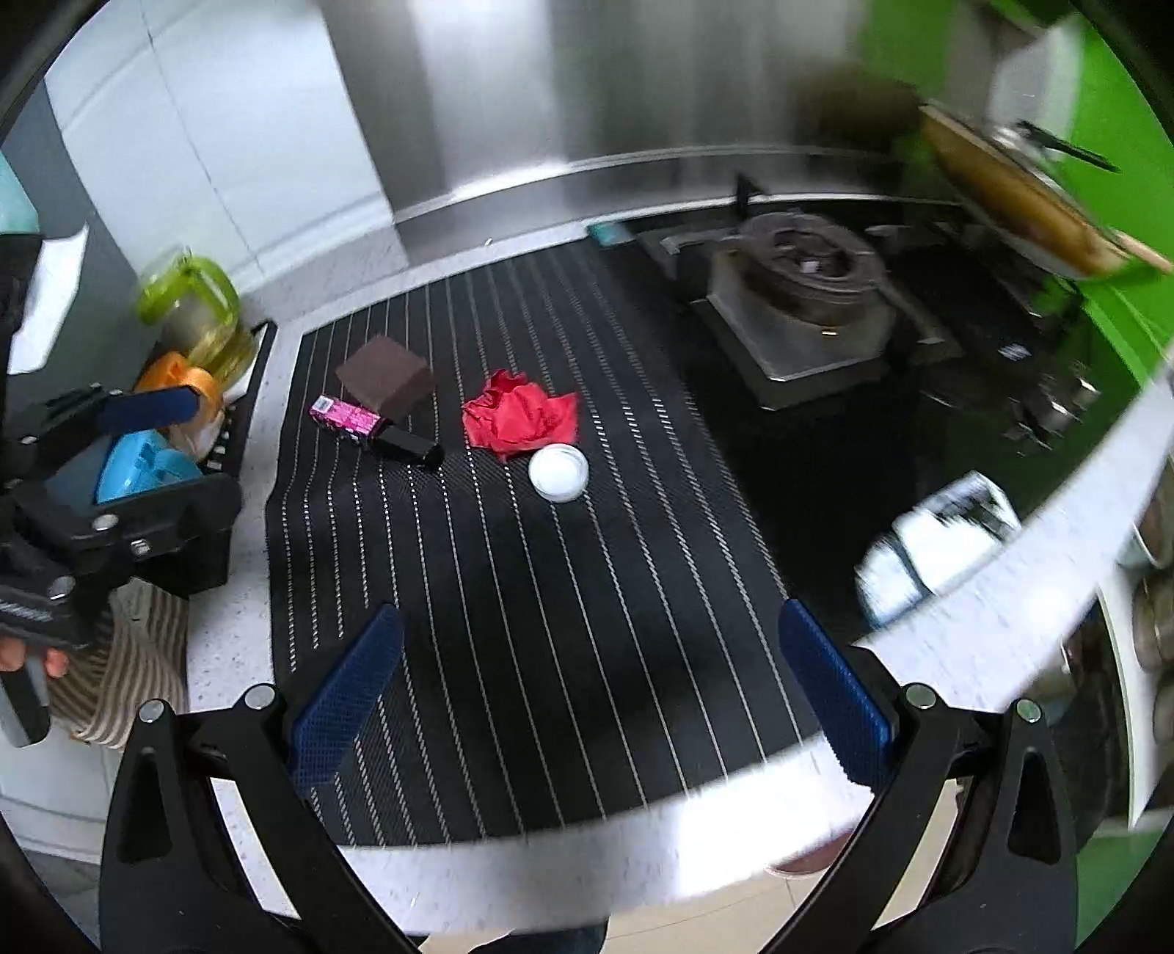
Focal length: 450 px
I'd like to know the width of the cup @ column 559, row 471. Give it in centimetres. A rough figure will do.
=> 3cm.
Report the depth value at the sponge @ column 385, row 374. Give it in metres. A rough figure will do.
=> 0.29m.
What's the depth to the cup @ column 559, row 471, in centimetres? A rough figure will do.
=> 25cm.
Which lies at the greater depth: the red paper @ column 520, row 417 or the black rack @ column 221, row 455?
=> The black rack.
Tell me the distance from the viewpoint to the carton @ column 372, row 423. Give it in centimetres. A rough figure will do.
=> 27cm.
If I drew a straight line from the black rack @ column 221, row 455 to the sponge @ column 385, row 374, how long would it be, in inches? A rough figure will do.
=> 8in.
